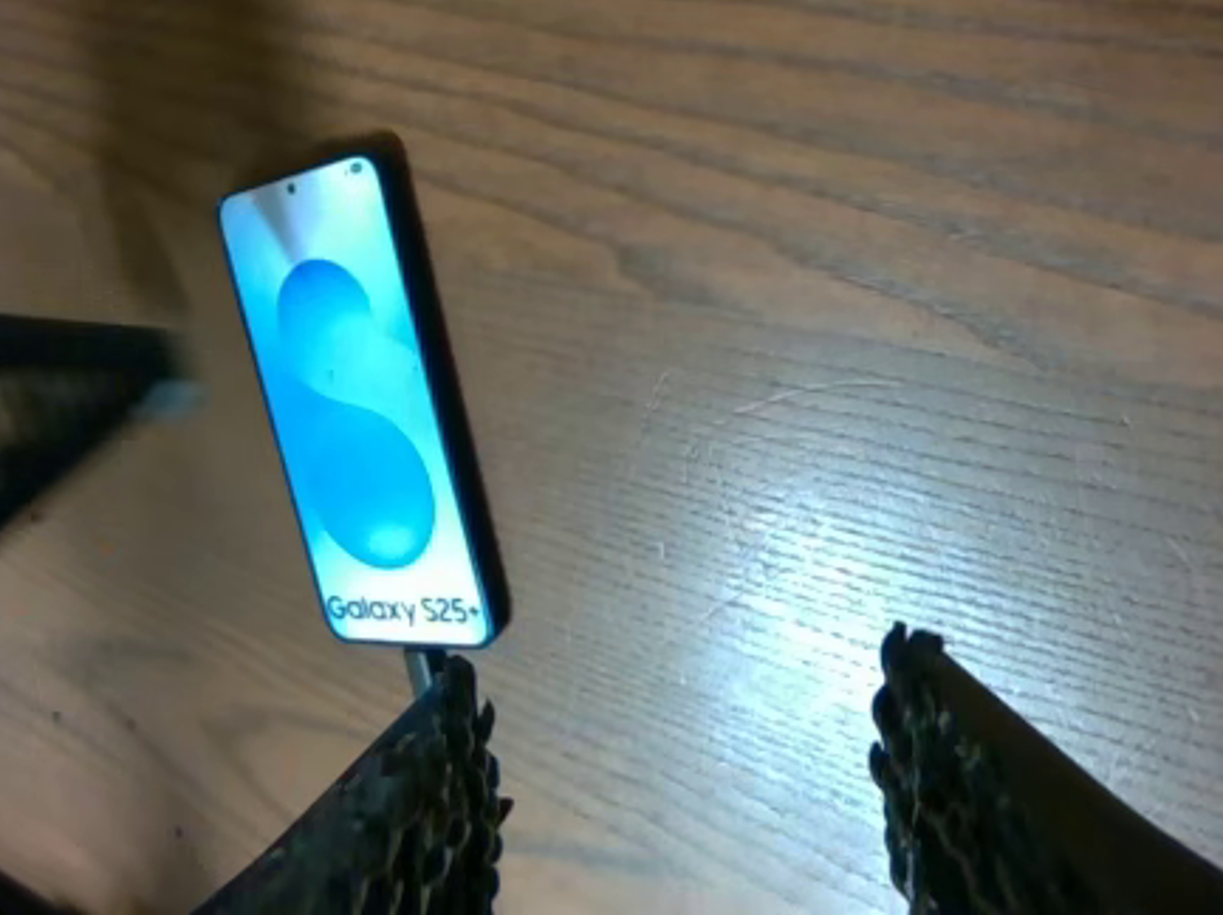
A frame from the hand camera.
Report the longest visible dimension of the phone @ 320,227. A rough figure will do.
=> The overall length of the phone @ 320,227 works out to 15 centimetres.
